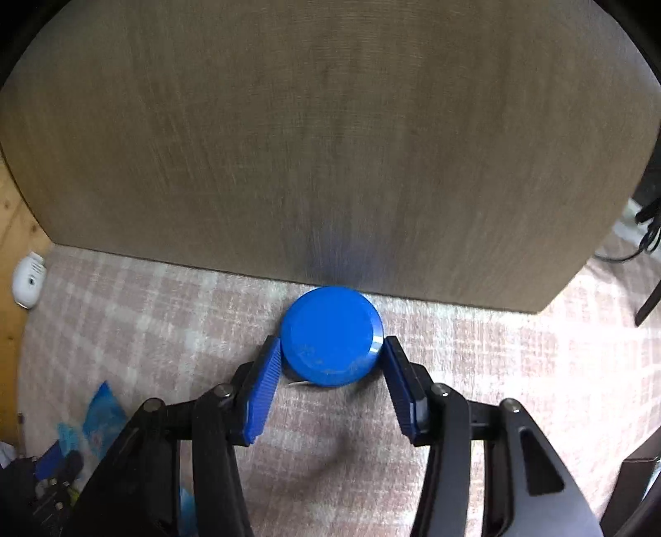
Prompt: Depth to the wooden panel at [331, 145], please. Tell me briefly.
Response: Maybe 68mm.

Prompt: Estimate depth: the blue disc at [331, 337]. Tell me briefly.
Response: 107mm, roughly.

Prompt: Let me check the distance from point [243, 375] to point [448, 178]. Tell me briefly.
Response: Somewhere around 99mm.

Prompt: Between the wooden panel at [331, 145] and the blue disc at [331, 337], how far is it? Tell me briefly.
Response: About 76mm.

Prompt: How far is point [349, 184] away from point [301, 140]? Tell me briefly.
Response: I get 21mm.

